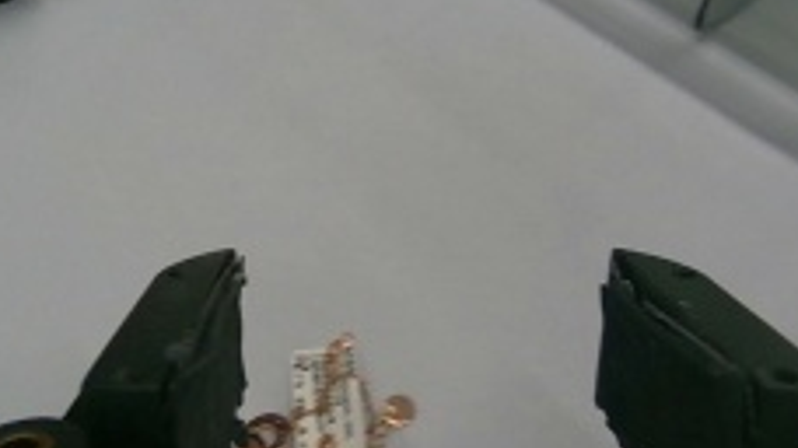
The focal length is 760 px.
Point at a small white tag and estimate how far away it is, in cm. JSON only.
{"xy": [337, 425], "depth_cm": 16.7}
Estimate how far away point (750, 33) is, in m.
0.22
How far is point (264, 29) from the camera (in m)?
0.24
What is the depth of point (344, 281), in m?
0.19
